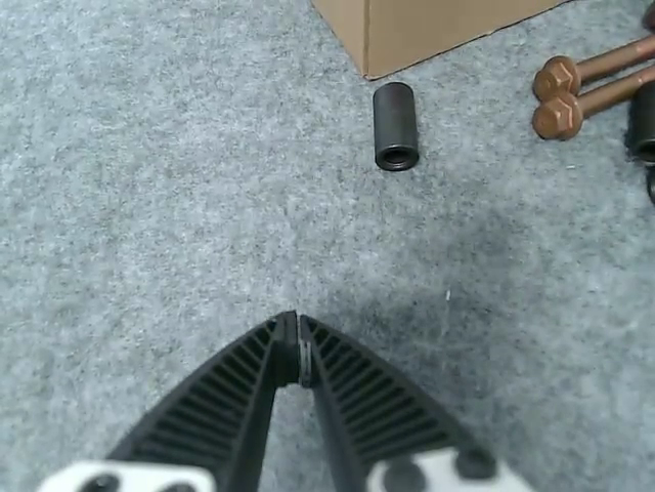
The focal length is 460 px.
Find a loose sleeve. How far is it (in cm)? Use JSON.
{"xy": [396, 125], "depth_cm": 19.1}
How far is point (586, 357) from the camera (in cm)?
16.1
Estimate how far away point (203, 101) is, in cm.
22.4
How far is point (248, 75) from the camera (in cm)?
23.0
